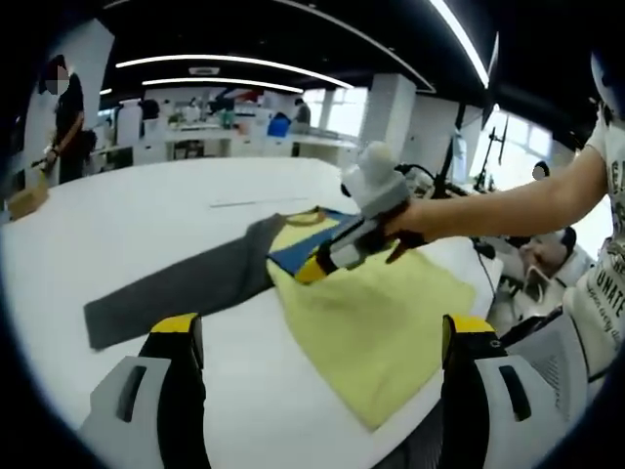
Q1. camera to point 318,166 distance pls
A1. Roughly 109.1cm

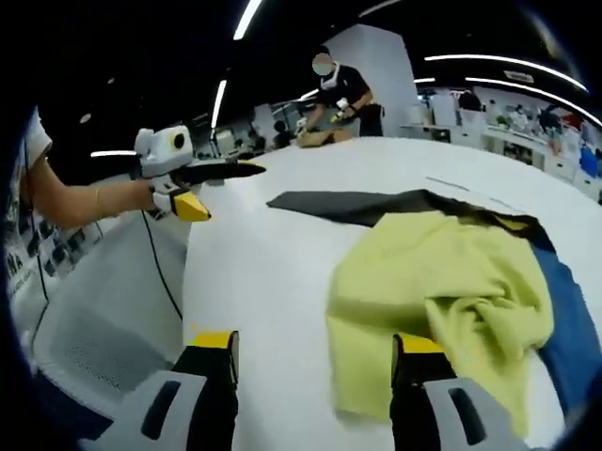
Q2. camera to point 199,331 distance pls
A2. Roughly 20.2cm

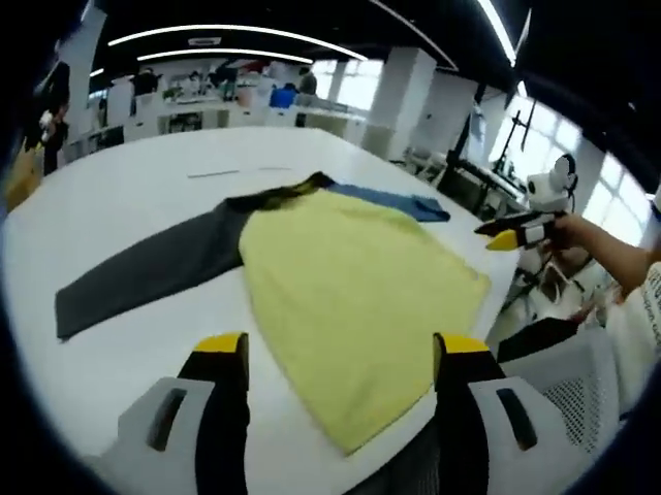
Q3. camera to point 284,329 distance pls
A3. Roughly 20.2cm

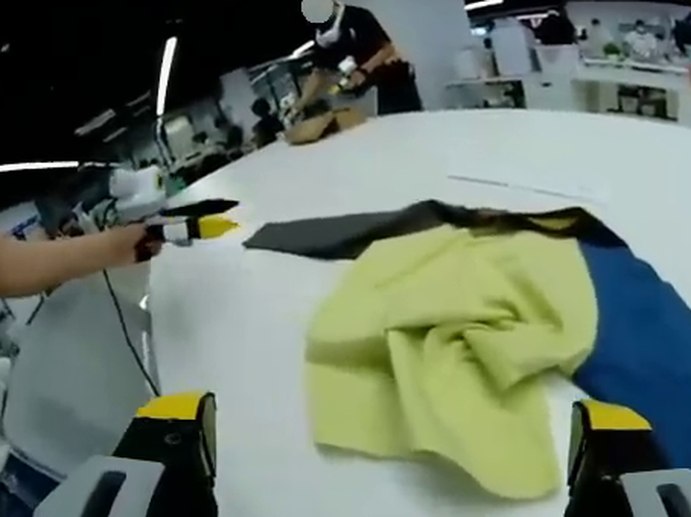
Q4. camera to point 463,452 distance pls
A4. Roughly 17.1cm

